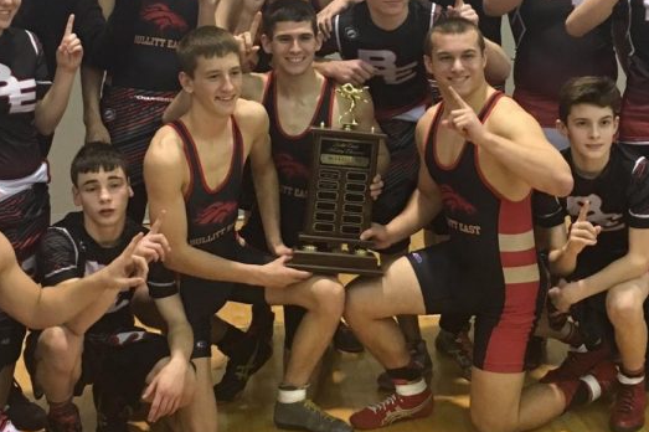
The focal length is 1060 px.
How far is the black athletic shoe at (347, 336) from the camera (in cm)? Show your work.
Edge pixels: (340, 322), (361, 353)
True size across the view ≈ 15.3 cm
Apparent size = √((361 − 340)² + (353 − 322)²) = 37 px
Distance from the camera = focal length × true size ÷ apparent size = 1060 × 15.3 ÷ 37 = 438.3 cm
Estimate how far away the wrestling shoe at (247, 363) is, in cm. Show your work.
Edge pixels: (232, 327), (232, 402)
True size across the view ≈ 27.6 cm
Apparent size = 402 − 327 = 75 px
Distance from the camera = focal length × true size ÷ apparent size = 1060 × 27.6 ÷ 75 = 390.1 cm
